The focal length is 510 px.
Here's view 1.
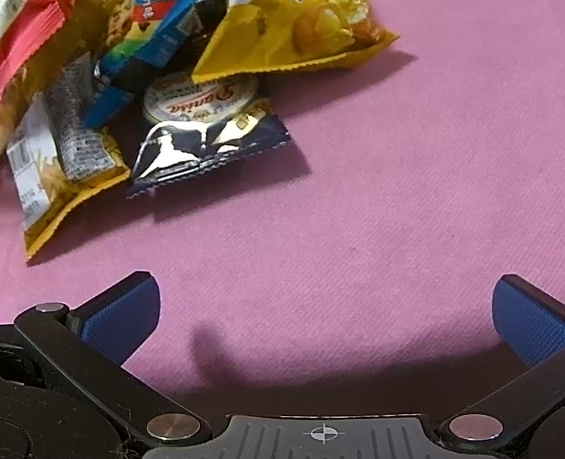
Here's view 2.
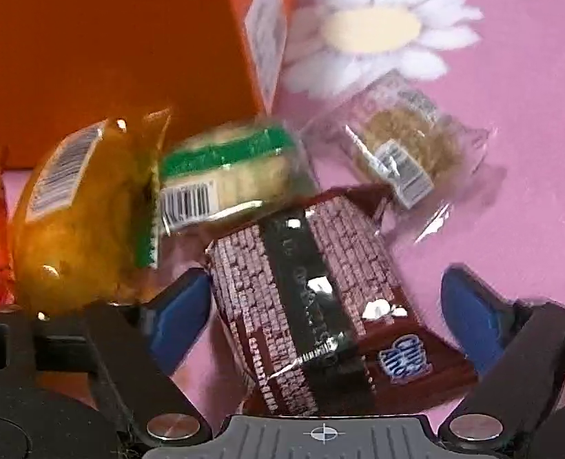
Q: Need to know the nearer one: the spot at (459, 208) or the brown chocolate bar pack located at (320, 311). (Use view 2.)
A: The brown chocolate bar pack located at (320, 311)
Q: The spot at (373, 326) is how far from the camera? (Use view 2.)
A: 136 millimeters
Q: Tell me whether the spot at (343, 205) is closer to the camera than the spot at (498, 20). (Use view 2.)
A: Yes
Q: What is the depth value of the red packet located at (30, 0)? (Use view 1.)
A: 165 millimeters
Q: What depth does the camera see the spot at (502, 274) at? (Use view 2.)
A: 167 millimeters
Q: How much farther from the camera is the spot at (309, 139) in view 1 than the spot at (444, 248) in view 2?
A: 38 millimeters
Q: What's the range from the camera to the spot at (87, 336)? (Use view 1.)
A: 96 millimeters
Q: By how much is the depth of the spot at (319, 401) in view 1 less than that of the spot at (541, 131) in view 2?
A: 34 millimeters
